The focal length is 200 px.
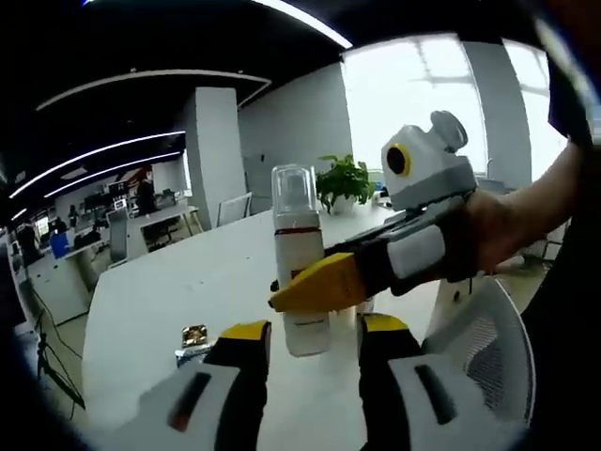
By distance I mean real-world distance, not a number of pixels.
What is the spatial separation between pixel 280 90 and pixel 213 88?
1.15 metres

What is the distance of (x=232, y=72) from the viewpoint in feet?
7.28

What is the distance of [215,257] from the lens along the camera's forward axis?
739 millimetres

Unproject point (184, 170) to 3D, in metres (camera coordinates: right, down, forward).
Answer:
(-3.704, -1.681, 5.157)

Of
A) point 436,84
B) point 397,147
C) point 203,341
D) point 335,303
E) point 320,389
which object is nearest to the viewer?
point 335,303

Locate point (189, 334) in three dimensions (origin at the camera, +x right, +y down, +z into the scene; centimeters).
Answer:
(-25.6, 24.5, 33.6)

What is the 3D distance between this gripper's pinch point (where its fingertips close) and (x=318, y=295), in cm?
3.9

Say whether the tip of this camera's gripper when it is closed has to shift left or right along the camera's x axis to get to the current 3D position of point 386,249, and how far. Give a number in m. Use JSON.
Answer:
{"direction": "right", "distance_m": 0.044}

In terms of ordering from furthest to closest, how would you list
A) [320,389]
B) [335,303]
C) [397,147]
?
[320,389] → [397,147] → [335,303]

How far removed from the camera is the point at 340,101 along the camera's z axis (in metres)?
2.33

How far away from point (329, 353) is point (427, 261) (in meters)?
0.29

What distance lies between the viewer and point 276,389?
0.23 metres

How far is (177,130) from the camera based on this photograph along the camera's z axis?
12.457ft

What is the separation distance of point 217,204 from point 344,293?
304.8 cm

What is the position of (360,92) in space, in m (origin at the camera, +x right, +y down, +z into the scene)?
(0.746, -1.771, 2.149)

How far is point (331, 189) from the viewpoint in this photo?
1056mm

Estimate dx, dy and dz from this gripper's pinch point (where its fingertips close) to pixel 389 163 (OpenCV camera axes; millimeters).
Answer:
(74, -102, 27)

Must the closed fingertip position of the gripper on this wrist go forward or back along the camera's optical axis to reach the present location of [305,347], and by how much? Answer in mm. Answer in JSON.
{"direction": "back", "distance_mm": 20}

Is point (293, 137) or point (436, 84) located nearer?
point (436, 84)

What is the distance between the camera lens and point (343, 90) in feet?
7.38

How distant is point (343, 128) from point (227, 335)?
2.80 meters

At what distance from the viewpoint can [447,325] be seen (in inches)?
10.85

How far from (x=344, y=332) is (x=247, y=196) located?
4.505ft

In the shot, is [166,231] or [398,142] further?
[166,231]

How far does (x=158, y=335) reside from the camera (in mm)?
316

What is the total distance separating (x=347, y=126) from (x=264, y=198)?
6.966ft

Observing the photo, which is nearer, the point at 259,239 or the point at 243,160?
the point at 259,239
